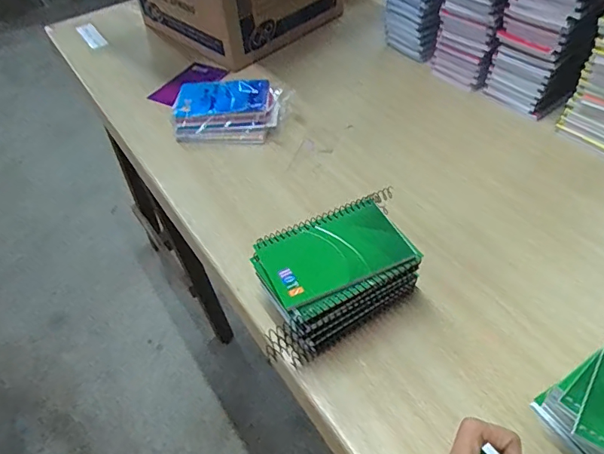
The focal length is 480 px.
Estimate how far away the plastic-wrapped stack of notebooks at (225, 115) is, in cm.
69.9
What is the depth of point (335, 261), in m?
0.444
